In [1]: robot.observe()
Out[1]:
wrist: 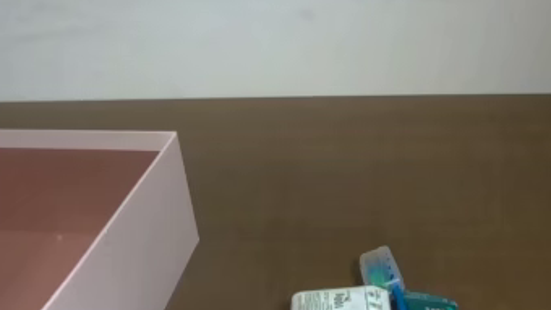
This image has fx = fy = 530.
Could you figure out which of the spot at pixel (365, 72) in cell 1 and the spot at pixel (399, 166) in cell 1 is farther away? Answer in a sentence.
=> The spot at pixel (365, 72) in cell 1 is the more distant one.
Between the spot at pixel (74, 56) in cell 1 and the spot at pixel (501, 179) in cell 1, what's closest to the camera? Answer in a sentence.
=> The spot at pixel (501, 179) in cell 1 is closer to the camera.
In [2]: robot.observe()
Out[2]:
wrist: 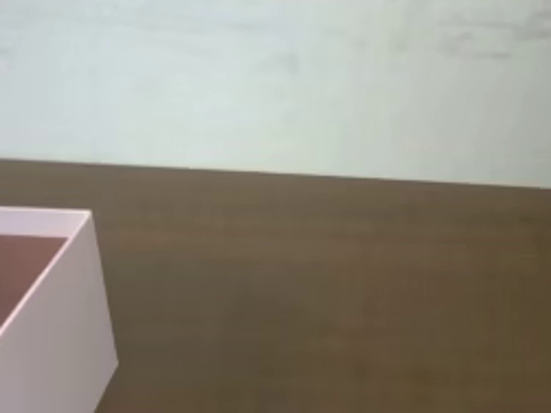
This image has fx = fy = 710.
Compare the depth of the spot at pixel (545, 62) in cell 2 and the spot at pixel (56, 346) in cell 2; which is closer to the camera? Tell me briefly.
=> The spot at pixel (56, 346) in cell 2, it seems.
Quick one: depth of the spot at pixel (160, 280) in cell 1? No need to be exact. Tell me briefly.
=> Maybe 0.34 metres.
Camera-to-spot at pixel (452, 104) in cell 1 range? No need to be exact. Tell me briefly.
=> About 0.58 metres.
